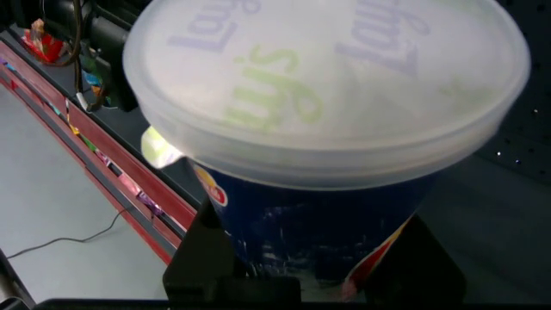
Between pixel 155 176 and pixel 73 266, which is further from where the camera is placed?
pixel 73 266

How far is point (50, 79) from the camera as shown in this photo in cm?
57.1

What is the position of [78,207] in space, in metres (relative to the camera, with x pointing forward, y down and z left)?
(1.419, 0.273, 1.009)

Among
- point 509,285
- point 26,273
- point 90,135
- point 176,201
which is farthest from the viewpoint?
point 26,273

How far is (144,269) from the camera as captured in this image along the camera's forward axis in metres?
1.233

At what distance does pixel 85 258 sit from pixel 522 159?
1567 millimetres

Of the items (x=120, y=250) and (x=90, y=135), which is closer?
(x=90, y=135)

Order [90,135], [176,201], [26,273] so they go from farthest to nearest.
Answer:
1. [26,273]
2. [90,135]
3. [176,201]

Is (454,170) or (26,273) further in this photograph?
(26,273)

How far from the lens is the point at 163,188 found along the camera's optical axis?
0.375 m

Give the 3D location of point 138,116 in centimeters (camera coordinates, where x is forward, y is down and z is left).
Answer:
(47.2, -6.3, 23.4)

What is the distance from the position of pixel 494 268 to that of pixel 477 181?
4.26 inches

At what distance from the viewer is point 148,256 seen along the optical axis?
4.160 ft

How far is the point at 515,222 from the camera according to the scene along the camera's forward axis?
319mm

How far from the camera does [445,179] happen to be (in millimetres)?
357

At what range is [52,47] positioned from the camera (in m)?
0.588

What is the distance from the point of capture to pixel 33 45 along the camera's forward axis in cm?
59.1

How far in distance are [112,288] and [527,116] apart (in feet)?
4.758

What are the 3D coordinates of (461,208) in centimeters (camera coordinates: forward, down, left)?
(33.3, 6.4, -21.6)

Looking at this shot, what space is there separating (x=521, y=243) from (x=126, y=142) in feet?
1.705

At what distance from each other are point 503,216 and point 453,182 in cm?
6.1

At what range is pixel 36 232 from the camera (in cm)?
134.1

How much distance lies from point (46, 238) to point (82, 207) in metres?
0.188
